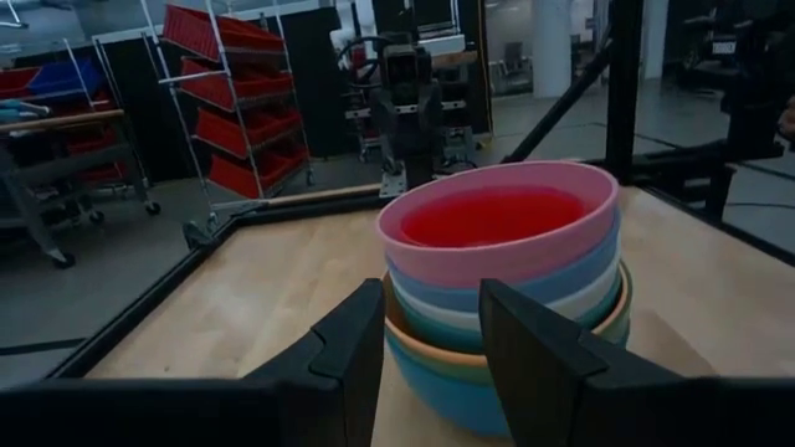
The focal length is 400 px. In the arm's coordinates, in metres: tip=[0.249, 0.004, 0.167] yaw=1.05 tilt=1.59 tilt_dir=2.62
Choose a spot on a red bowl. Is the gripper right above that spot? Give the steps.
Red bowl: pixel (501, 215)
Spot straight below the gripper: below the image
Offset right in the image ≈ 0.063 m
Offset up in the image ≈ 0.215 m
Image right, in the arm's axes = (cos(yaw), sin(yaw)) = (cos(1.05), sin(1.05)) = (0.498, 0.867)
Image up, in the arm's axes = (-sin(yaw), cos(yaw)) = (-0.867, 0.498)
Move = offset right × image right + offset up × image up = 0.063 × (0.498, 0.867) + 0.215 × (-0.867, 0.498) = (-0.155, 0.162) m
New position = tip + move = (0.249, 0.004) + (-0.155, 0.162) = (0.094, 0.166) m
Distance to move = √((-0.155)² + 0.162²) = 0.224 m
Lined up (within 0.02 m)? 0.224 ≥ 0.02, so no
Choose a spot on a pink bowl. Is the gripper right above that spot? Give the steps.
Pink bowl: pixel (519, 260)
Spot straight below the gripper: below the image
Offset right in the image ≈ 0.045 m
Offset up in the image ≈ 0.092 m
Image right, in the arm's axes = (cos(yaw), sin(yaw)) = (cos(1.05), sin(1.05)) = (0.498, 0.867)
Image up, in the arm's axes = (-sin(yaw), cos(yaw)) = (-0.867, 0.498)
Move = offset right × image right + offset up × image up = 0.045 × (0.498, 0.867) + 0.092 × (-0.867, 0.498) = (-0.057, 0.085) m
New position = tip + move = (0.249, 0.004) + (-0.057, 0.085) = (0.192, 0.089) m
Distance to move = √((-0.057)² + 0.085²) = 0.102 m
Lined up (within 0.02 m)? 0.102 ≥ 0.02, so no
